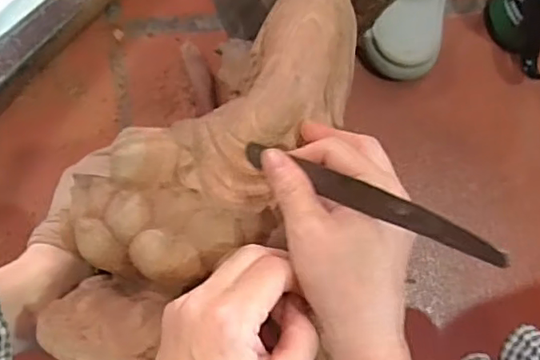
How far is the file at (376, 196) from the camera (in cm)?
31.1
